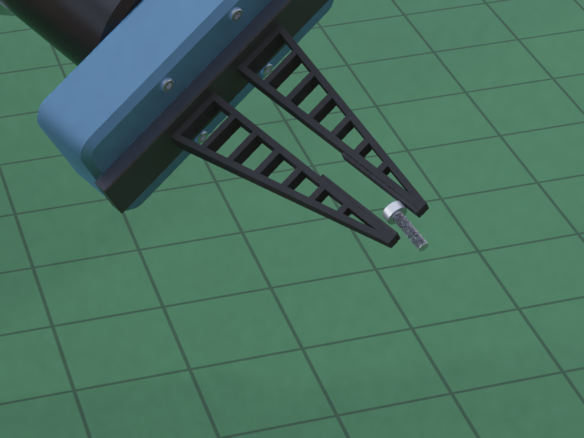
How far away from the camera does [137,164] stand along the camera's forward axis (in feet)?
2.22

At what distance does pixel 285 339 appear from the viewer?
0.89 m

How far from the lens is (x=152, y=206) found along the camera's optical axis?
987 mm

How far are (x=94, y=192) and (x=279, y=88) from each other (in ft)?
0.47

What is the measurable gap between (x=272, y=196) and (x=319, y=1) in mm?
303

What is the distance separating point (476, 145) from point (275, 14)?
36.5 centimetres

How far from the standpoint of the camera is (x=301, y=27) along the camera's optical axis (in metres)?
0.70

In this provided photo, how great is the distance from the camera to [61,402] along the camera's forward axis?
84.9cm

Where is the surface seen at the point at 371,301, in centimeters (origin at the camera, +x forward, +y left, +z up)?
(91.1, -3.7, -3.8)

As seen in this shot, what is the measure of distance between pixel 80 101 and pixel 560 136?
1.399 feet

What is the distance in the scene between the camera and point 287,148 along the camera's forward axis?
1034 mm

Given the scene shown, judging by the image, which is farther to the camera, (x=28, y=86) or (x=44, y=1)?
(x=28, y=86)

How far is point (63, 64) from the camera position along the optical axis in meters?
1.12

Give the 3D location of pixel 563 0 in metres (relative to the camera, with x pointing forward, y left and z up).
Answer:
(1.182, -0.162, 0.130)

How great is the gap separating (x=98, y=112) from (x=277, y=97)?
0.06 metres

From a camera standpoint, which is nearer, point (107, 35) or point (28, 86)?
point (107, 35)

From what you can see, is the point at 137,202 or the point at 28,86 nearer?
the point at 137,202

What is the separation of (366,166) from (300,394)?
21.6 cm

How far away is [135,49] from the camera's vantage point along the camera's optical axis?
2.207 feet

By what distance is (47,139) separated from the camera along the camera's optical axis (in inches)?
41.22

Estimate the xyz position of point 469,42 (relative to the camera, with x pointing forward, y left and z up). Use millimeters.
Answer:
(1136, -102, 101)
